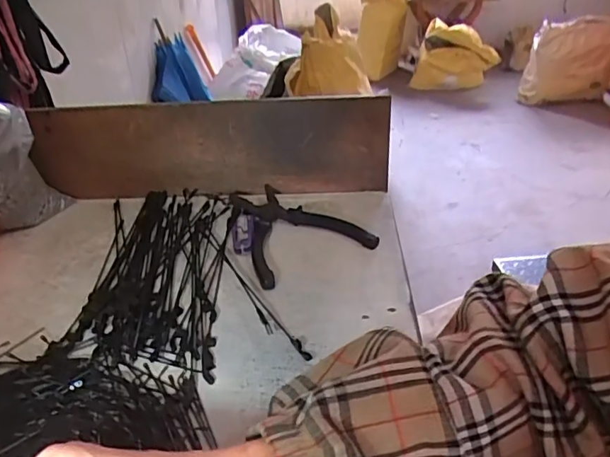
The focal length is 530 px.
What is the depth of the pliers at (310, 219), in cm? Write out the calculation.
Edge pixels: (260, 284), (379, 238)
Physical size across the view ≈ 13.4 cm
Apparent size = √((379 - 260)² + (284 - 238)²) = 128 px
Depth = focal length · physical size / apparent size = 530 · 13.4 / 128 = 55.5 cm
